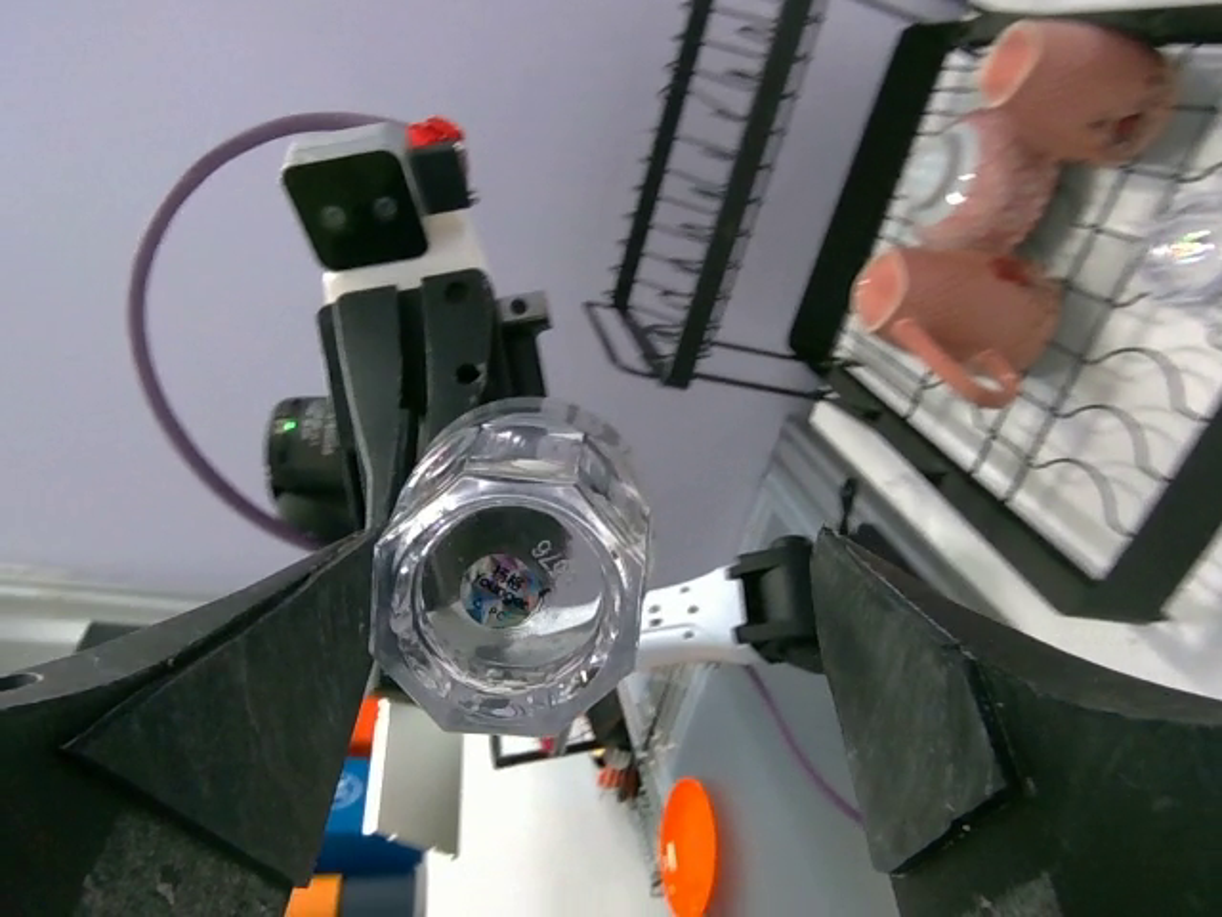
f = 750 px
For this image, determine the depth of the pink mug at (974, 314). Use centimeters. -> 45.8
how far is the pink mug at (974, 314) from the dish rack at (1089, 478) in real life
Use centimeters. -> 12.2
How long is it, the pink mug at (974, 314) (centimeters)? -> 11.9
